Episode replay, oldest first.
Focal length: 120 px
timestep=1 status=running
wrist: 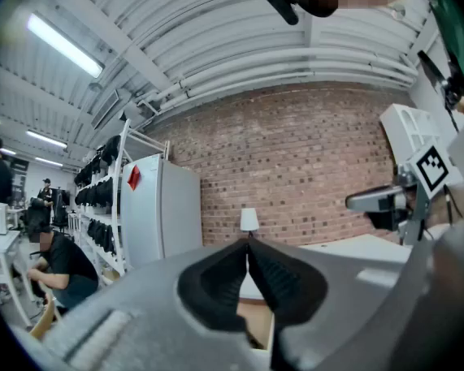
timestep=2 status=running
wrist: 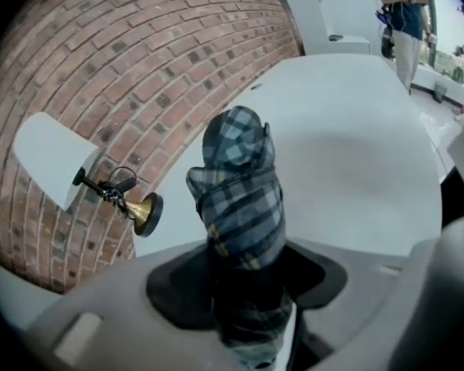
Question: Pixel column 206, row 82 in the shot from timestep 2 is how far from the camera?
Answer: about 37 centimetres

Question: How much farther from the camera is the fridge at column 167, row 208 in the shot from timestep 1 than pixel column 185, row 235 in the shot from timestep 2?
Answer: 58 centimetres

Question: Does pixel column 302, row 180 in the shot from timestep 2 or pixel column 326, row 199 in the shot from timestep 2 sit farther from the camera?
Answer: pixel column 302, row 180 in the shot from timestep 2

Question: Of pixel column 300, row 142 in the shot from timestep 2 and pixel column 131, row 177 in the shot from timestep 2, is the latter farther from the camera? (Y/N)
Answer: Y

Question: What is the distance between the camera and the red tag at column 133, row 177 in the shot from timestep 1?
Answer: about 79 centimetres

